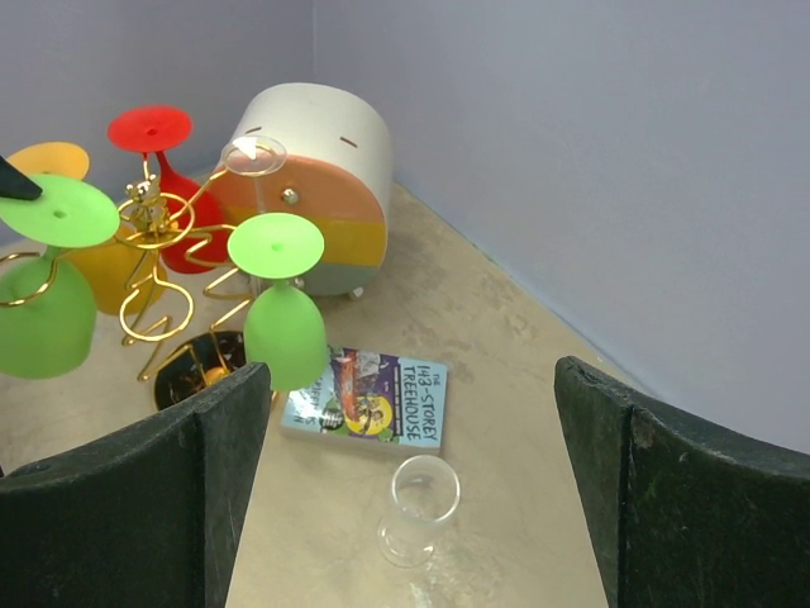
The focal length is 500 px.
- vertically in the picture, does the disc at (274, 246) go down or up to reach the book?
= down
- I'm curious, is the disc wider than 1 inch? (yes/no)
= yes
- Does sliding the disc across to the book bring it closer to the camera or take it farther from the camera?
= farther
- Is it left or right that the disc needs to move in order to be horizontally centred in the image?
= right
